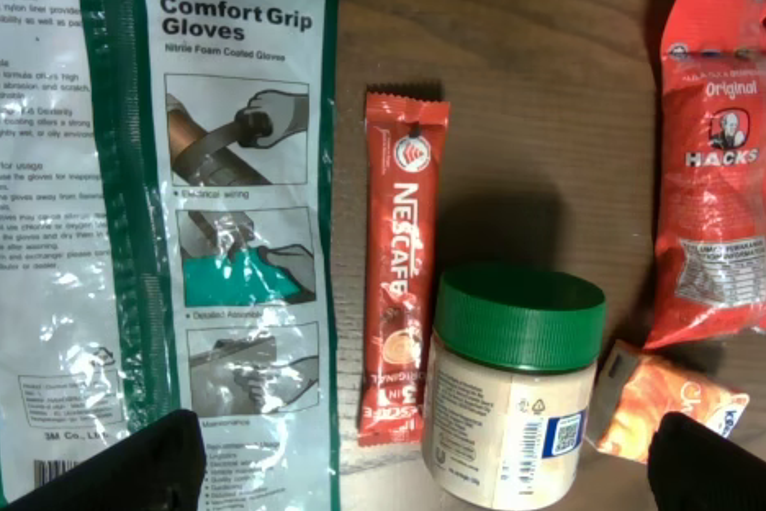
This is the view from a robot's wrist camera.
<question>Is the green-lidded jar positioned left of the gripper?</question>
<answer>No.</answer>
<question>Measured from the camera's view, what's the offset of the green-lidded jar located at (519, 323) from the red packet located at (406, 122) in left/right, up/down and forward/back?</question>
<answer>1.6 inches right, 3.0 inches down, 1.1 inches back.</answer>
